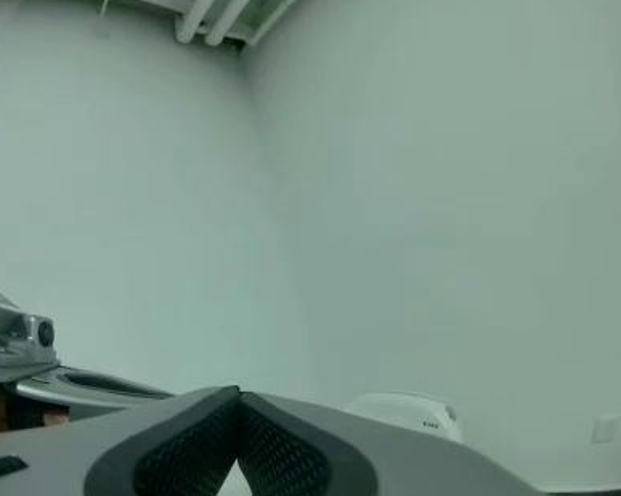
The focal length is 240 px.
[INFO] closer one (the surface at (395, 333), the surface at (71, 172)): the surface at (71, 172)
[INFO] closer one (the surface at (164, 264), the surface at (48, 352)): the surface at (48, 352)
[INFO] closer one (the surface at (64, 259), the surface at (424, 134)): the surface at (64, 259)
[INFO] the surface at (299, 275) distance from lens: 114.9cm
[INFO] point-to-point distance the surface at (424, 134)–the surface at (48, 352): 96.5cm
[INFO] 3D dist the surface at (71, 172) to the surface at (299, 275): 100.4cm
